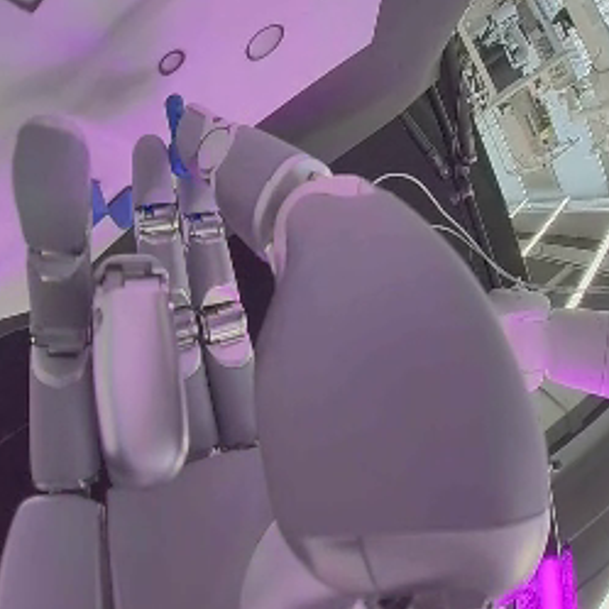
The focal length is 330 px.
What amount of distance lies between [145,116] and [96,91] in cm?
3.5

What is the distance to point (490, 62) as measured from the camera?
8.786 ft

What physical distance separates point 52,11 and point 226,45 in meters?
0.082

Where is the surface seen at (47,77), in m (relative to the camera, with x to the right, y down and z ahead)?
(-0.089, -0.061, 0.081)

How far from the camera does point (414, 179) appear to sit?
0.637m

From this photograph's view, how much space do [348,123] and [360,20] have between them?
0.252 m

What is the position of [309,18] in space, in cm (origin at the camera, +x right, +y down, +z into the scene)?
(0.5, -12.3, 15.1)

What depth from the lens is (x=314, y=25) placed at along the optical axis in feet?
0.524

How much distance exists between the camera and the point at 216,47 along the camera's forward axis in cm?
12.6

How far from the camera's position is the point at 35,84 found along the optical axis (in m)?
0.079

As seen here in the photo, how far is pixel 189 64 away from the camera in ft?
0.409

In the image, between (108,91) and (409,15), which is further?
(409,15)

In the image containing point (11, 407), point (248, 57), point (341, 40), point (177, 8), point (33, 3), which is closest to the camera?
point (33, 3)

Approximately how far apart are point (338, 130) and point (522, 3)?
11.346ft

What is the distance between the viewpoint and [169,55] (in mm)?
111

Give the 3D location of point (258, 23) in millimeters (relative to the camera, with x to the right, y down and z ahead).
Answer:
(-20, -104, 129)

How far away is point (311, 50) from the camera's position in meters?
0.184

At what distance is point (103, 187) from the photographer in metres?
0.165

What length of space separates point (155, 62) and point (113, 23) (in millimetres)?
29

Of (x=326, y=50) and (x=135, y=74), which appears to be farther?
(x=326, y=50)

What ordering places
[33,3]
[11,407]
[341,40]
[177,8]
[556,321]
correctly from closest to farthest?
[33,3] → [177,8] → [341,40] → [556,321] → [11,407]

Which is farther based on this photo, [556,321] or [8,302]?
[556,321]

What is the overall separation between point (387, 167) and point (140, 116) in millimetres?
586
